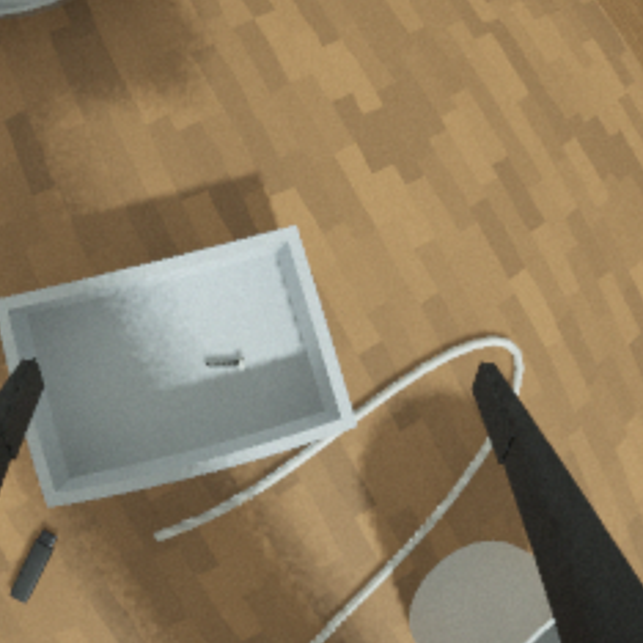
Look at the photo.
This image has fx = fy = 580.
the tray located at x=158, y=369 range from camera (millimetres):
272
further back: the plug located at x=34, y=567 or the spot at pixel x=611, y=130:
spot at pixel x=611, y=130
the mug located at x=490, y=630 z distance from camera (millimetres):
229
